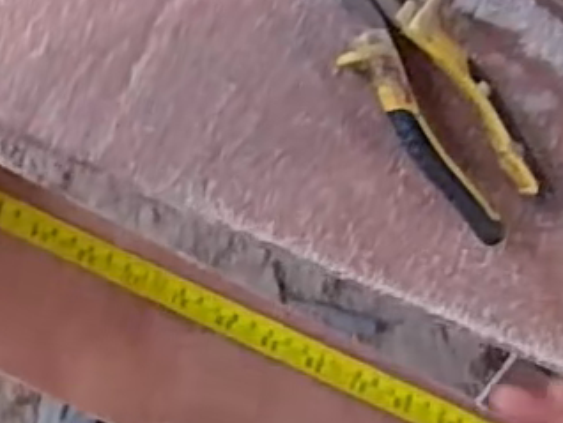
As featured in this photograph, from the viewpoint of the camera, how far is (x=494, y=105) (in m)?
0.554

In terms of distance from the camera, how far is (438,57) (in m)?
0.546

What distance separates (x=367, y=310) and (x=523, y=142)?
78.6cm

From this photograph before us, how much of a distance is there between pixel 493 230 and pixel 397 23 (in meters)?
0.119

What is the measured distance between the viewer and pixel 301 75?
559 millimetres

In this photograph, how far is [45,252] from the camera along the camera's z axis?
0.533 m

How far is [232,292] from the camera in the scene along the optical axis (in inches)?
21.63

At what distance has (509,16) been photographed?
57.5 centimetres

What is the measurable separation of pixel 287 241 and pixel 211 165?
2.22 inches

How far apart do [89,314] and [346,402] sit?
139mm

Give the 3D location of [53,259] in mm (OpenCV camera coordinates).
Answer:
(-113, 23, 535)

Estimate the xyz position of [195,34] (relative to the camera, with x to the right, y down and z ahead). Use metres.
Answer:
(-0.045, -0.093, 0.554)

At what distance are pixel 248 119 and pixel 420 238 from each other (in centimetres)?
11.2

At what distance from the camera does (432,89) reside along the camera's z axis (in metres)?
0.566

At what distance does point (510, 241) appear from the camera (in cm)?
57.6

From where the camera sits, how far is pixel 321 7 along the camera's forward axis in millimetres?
559

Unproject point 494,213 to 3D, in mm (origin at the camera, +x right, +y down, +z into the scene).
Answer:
(111, 1, 549)

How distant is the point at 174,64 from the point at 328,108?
0.084 m
